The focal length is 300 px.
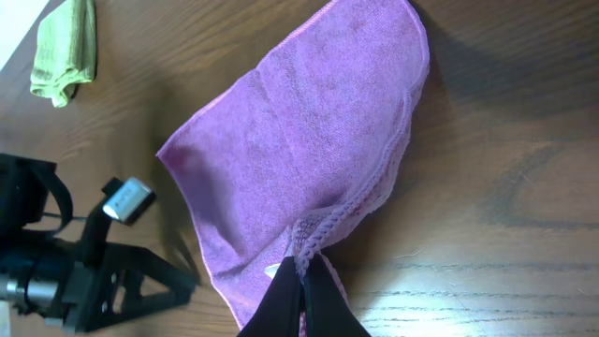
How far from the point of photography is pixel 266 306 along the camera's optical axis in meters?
0.07

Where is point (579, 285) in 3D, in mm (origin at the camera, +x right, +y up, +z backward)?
(162, -68, -172)

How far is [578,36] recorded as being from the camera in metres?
0.17

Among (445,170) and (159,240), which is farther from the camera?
(159,240)

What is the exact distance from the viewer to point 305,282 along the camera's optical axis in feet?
0.24

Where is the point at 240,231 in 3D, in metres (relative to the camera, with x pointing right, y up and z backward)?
(-0.058, -0.066, -0.312)

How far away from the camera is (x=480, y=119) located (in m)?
0.20

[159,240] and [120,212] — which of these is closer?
[120,212]

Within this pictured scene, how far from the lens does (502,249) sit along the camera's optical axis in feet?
0.63

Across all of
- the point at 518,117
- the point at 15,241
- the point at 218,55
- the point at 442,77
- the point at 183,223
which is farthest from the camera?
the point at 183,223

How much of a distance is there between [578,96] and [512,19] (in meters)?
0.06

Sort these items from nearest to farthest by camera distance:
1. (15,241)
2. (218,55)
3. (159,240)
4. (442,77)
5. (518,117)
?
(518,117) < (442,77) < (15,241) < (218,55) < (159,240)

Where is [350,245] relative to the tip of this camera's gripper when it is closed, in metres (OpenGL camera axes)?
(0.044, -0.030, -0.155)

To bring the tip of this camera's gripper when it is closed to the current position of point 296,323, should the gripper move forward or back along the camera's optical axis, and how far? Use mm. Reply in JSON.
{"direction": "back", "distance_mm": 35}

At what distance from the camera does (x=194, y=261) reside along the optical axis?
0.36 m

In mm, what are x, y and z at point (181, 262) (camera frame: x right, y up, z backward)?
(-142, -117, -371)

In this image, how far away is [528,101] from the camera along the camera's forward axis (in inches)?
7.33

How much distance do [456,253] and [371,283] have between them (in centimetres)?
6.9

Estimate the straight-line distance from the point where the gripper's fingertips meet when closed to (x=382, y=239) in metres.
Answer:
0.16

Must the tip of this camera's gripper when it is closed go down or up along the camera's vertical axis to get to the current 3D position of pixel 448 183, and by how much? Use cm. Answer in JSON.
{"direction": "up", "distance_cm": 2.4}

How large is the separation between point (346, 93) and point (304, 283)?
0.20 meters

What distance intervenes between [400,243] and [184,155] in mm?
254

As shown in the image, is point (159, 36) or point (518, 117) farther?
point (159, 36)

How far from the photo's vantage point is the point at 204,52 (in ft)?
1.15

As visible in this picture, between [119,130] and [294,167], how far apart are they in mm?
324

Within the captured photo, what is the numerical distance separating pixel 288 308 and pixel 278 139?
228 millimetres

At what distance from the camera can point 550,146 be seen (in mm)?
180
